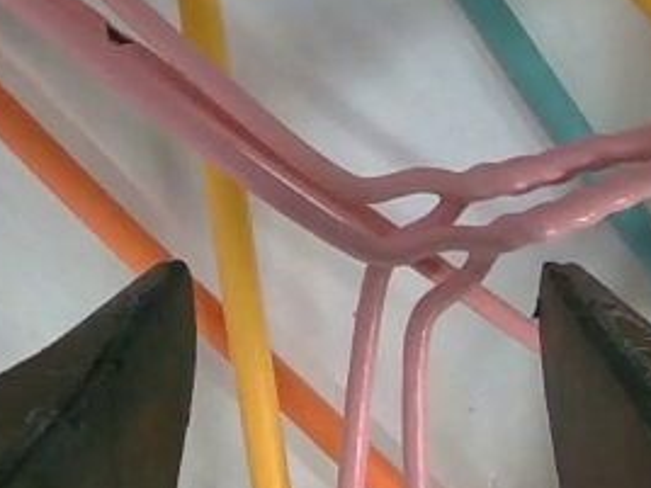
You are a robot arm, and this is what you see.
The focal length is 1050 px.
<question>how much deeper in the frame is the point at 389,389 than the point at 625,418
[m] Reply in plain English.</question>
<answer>The difference in camera distance, the point at 389,389 minus the point at 625,418, is 0.109 m.</answer>
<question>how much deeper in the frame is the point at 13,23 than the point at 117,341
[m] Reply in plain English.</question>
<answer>The difference in camera distance, the point at 13,23 minus the point at 117,341, is 0.080 m.</answer>
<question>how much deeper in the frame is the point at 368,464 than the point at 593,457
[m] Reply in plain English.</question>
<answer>The difference in camera distance, the point at 368,464 minus the point at 593,457, is 0.092 m.</answer>
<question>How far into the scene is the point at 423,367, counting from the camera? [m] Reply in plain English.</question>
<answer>In camera coordinates, the point at 423,367 has a depth of 0.187 m.</answer>
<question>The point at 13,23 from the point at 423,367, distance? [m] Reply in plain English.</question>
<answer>Measured in 3D, the distance from the point at 13,23 to the point at 423,367 is 0.098 m.</answer>
